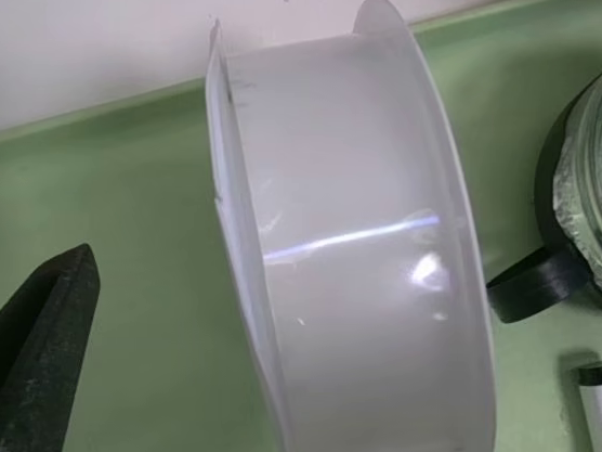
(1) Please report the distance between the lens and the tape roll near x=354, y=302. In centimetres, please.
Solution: Around 10.6 cm
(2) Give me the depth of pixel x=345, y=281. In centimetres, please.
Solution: Around 10.6 cm
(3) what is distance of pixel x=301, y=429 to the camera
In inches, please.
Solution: Around 4.4 in
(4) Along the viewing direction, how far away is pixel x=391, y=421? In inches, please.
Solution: Around 4.5 in
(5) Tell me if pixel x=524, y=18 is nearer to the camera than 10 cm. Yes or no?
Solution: No
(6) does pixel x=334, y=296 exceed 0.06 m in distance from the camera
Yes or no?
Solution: Yes
